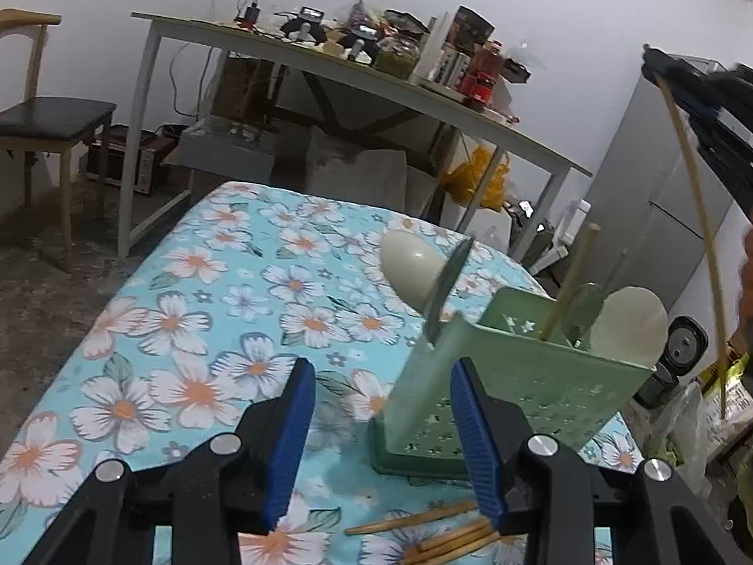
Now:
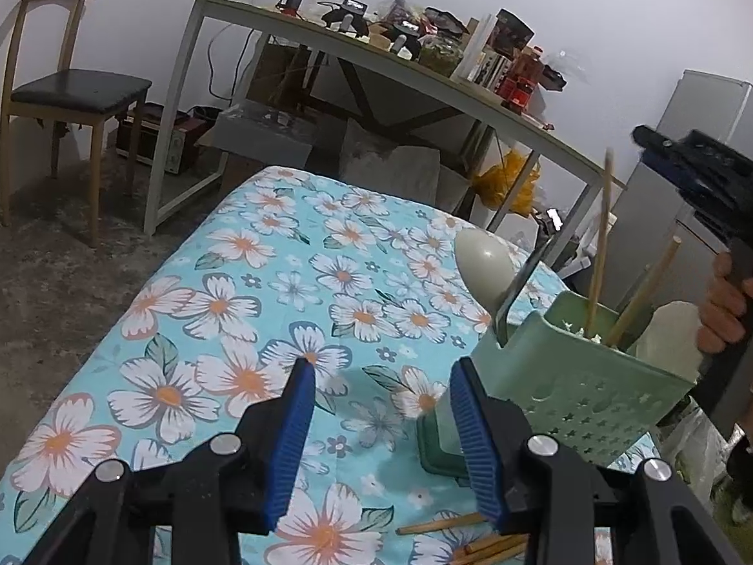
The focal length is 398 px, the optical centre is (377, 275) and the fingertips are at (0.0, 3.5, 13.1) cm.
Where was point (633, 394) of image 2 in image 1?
[583, 386]
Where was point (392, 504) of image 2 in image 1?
[339, 505]
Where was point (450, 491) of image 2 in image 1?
[400, 491]
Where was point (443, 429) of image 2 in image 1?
[390, 430]
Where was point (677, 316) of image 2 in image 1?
[629, 303]
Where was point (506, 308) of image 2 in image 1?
[433, 309]
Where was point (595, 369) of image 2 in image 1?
[532, 364]
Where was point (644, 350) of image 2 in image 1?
[590, 340]
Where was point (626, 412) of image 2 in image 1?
[578, 404]
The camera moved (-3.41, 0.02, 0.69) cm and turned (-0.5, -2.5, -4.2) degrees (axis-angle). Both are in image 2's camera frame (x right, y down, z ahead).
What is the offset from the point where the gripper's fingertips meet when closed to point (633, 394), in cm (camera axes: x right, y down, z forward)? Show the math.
In image 1: (583, 386)
Lens distortion: too large to triangulate
Depth by eye ≈ 22.5 cm
Right of the camera ≈ 17.7 cm
Down from the camera ≈ 8.2 cm
Offset = (right, down, depth) - fingertips = (17.7, 8.2, 22.5) - (0.0, 3.5, 13.1) = (17.7, 4.7, 9.4) cm
If I closed now, would that point be between the fingertips? no
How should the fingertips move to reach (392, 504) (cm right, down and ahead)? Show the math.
In image 1: (339, 505)
Lens distortion: too large to triangulate
Depth by eye ≈ 21.9 cm
Right of the camera ≈ 0.9 cm
Down from the camera ≈ 14.3 cm
Offset = (right, down, depth) - fingertips = (0.9, 14.3, 21.9) - (0.0, 3.5, 13.1) = (0.9, 10.8, 8.8) cm
If I closed now, would that point be between the fingertips? no
